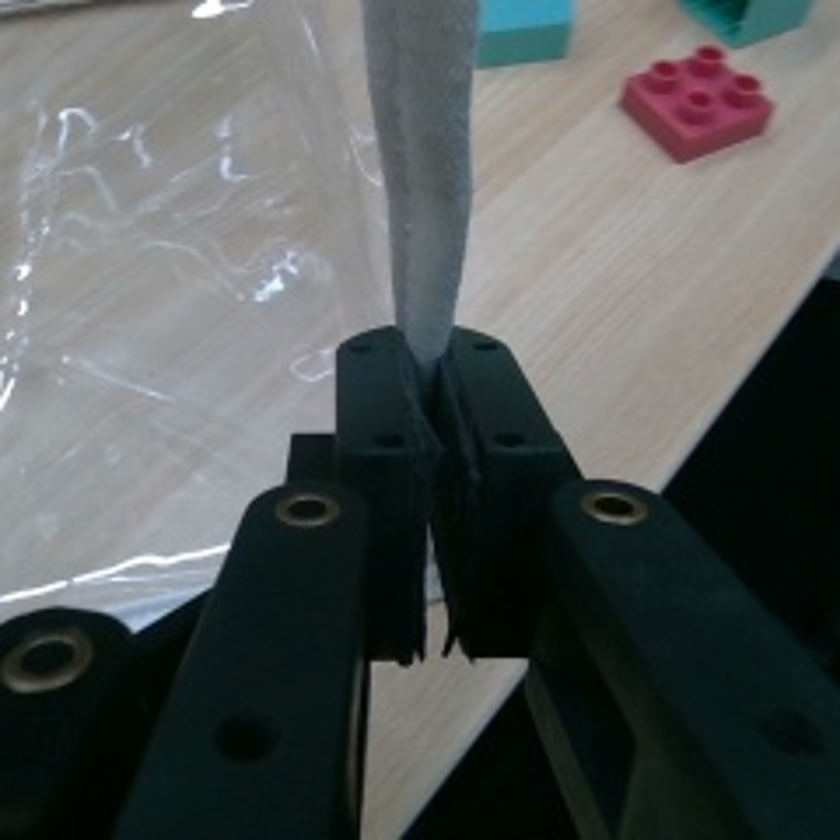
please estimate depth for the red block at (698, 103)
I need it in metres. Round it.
Estimated at 0.23 m.

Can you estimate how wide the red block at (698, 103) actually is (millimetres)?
About 35 mm, judging by the image.

